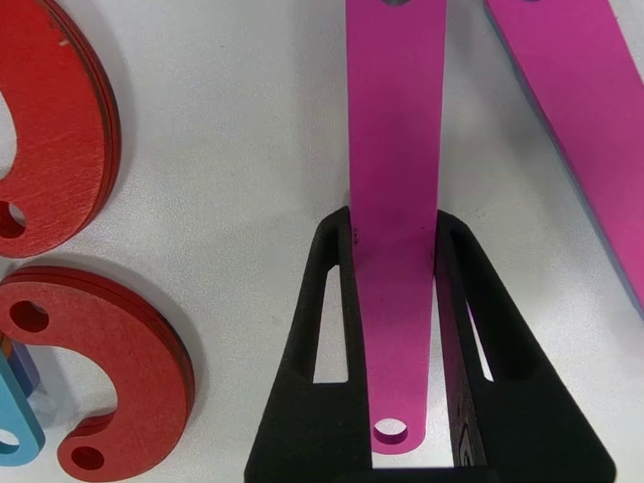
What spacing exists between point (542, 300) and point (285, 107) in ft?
0.279

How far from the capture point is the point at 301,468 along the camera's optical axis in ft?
0.220

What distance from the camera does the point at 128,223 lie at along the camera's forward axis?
0.131 m

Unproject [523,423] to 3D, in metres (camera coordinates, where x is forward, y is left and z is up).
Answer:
(0.070, -0.030, -0.027)

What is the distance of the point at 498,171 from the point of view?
119mm

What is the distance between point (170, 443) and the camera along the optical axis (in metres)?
0.149

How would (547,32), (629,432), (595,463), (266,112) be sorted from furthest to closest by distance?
(629,432), (266,112), (547,32), (595,463)

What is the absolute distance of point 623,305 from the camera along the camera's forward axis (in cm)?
13.0

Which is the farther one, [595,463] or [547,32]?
[547,32]

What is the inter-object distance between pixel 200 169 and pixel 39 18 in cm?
4.4

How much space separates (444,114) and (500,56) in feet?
0.057

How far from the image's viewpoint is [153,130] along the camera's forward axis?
12.1 cm

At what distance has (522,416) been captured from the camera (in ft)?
0.232

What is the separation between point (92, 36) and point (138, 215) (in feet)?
0.140

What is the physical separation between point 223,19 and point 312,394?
8.2cm

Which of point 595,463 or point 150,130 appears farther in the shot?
point 150,130

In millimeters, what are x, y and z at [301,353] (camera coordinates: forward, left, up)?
(86, 3, -20)

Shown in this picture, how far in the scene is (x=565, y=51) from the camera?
97 millimetres

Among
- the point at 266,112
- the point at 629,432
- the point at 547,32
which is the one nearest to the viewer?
the point at 547,32

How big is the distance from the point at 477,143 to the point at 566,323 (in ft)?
0.194

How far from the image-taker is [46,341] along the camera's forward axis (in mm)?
136

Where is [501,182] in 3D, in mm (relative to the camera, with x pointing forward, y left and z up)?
(120, -45, 15)
